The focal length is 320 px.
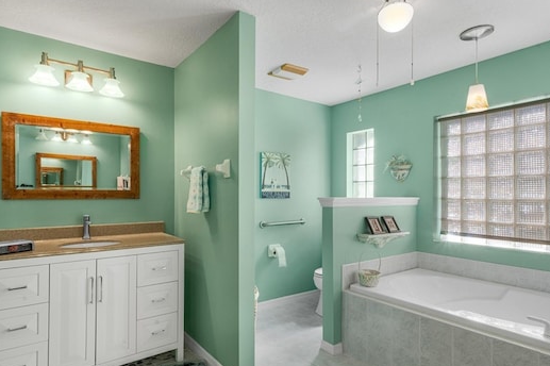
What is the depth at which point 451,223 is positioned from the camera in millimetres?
3227

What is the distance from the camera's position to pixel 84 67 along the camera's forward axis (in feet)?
8.62

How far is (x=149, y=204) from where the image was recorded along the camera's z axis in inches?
116

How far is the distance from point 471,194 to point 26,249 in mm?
3670

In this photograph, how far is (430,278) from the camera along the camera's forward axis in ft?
9.96

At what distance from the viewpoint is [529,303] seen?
98.1 inches

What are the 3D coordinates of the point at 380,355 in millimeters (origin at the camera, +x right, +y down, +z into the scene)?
(809, 1334, 2397)

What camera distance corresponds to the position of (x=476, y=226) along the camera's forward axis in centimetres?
305

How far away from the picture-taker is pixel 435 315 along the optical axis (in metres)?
2.15

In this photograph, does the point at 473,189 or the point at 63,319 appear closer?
the point at 63,319

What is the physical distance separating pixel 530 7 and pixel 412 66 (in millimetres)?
1011

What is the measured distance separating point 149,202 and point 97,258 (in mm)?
914

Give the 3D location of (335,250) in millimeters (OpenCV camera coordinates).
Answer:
(520, 586, 2720)

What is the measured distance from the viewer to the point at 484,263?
2.93 metres

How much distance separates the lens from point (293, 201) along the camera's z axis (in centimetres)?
398

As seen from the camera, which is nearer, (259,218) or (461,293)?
(461,293)

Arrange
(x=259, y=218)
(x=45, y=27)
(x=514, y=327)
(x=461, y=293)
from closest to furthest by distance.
1. (x=514, y=327)
2. (x=45, y=27)
3. (x=461, y=293)
4. (x=259, y=218)

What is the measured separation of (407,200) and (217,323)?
2.26m

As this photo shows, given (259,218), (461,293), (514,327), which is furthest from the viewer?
(259,218)

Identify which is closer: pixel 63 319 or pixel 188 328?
pixel 63 319

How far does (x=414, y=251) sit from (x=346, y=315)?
1212 millimetres

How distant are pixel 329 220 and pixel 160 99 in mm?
1949

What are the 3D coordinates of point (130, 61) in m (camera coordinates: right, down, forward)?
(-1.31, -1.09, 2.90)
